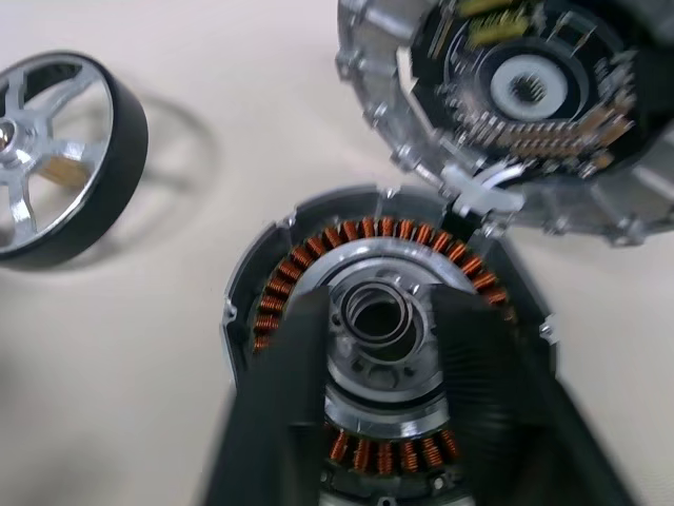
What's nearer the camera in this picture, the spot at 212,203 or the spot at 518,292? The spot at 518,292, it seems.
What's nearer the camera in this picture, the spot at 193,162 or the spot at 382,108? The spot at 382,108, it seems.
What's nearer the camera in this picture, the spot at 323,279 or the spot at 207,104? The spot at 323,279, it seems.
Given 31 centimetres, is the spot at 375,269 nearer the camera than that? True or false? true
